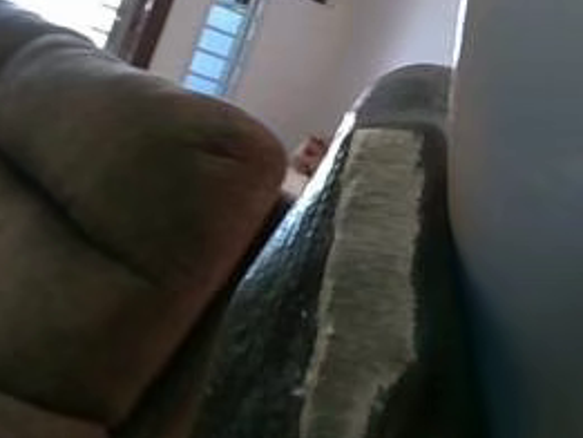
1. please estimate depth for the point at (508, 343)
roughly 6.3 cm
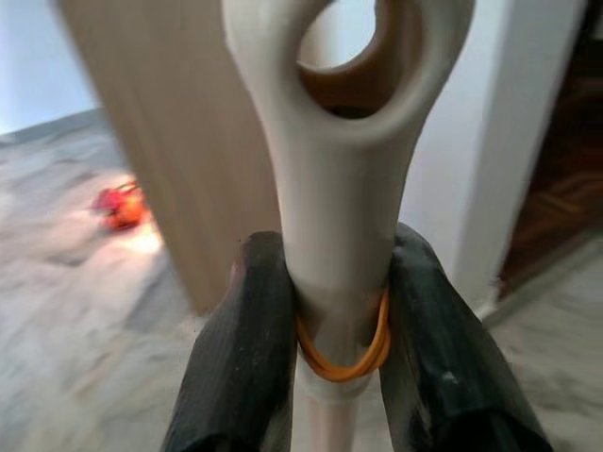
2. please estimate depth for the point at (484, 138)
roughly 54.8 cm
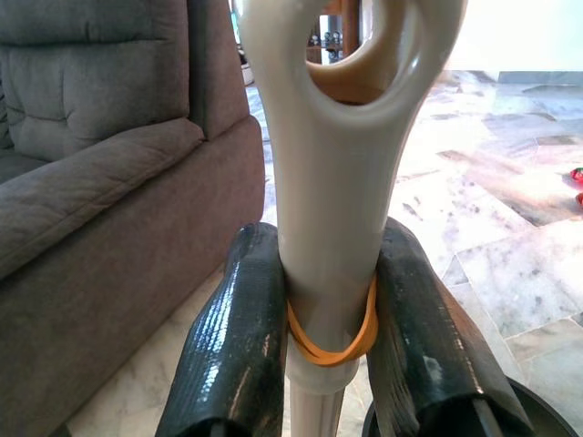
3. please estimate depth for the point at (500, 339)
roughly 90.9 cm
